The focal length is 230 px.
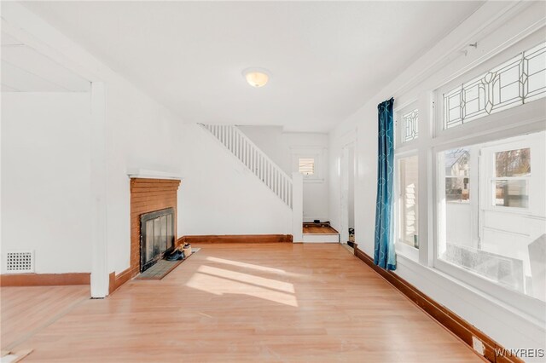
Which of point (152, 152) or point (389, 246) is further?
point (152, 152)

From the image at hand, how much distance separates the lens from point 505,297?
1.67m

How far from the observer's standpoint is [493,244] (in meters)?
2.07

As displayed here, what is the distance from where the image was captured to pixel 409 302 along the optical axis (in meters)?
2.57

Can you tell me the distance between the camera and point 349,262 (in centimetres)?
394

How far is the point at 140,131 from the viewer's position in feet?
11.3

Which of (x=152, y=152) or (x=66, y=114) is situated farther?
(x=152, y=152)

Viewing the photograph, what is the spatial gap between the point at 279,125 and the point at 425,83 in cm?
338

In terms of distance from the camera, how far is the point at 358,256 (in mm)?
4133

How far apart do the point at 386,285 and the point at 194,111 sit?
4.35 m

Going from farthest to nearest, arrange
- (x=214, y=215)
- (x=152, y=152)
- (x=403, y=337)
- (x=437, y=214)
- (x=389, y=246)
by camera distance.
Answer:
1. (x=214, y=215)
2. (x=152, y=152)
3. (x=389, y=246)
4. (x=437, y=214)
5. (x=403, y=337)

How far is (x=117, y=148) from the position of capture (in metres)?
2.91

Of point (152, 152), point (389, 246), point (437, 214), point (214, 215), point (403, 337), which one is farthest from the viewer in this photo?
point (214, 215)

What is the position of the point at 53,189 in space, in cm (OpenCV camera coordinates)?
(-291, 11, 299)

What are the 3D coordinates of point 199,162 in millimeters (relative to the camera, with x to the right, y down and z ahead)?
(-1742, -453, 5340)

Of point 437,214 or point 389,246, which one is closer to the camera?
point 437,214

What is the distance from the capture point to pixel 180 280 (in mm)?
3182

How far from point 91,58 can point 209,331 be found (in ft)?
10.2

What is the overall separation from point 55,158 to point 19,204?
2.44 feet

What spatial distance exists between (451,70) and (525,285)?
1.87 meters

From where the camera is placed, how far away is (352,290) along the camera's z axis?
286 centimetres

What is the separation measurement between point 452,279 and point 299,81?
2.79 m

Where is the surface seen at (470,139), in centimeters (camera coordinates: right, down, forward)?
(172, -37, 197)
